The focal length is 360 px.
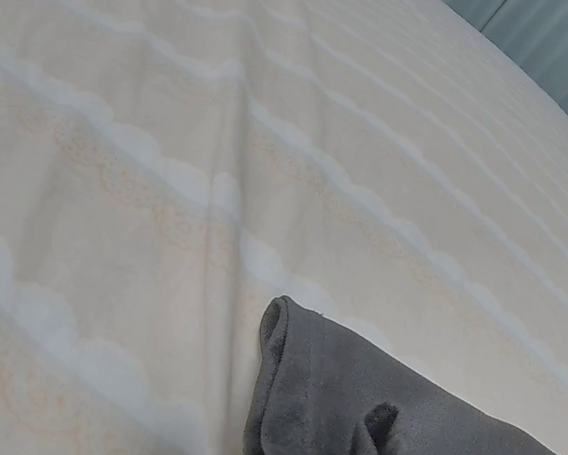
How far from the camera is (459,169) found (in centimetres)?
26.2

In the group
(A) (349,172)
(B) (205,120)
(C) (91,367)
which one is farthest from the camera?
(A) (349,172)

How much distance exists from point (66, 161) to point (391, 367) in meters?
0.146

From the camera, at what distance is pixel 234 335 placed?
0.115 metres

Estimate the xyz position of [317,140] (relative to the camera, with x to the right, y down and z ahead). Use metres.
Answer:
(0.017, -0.047, 0.200)

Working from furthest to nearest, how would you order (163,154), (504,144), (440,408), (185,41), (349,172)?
(504,144) > (185,41) > (349,172) > (163,154) > (440,408)

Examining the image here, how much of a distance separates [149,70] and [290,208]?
0.108 metres

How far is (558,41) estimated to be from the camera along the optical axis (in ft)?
3.487

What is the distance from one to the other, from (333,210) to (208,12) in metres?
0.197

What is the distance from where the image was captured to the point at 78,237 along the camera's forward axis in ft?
0.371

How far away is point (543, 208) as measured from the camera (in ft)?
1.003

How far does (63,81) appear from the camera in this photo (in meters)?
0.160

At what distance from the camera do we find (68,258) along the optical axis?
10.8 cm

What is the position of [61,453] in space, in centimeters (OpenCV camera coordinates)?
(-5.9, 5.2, 7.3)

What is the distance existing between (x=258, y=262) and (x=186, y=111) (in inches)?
3.40

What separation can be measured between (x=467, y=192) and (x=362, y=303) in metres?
0.154

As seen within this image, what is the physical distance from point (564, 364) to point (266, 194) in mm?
209

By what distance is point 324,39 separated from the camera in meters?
0.314

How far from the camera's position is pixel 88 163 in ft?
0.439

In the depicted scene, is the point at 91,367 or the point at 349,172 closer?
the point at 91,367

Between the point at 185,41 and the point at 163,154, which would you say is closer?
the point at 163,154

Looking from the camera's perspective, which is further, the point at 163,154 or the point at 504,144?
the point at 504,144

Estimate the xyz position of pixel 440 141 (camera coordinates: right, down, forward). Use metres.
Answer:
(0.122, -0.073, 0.277)
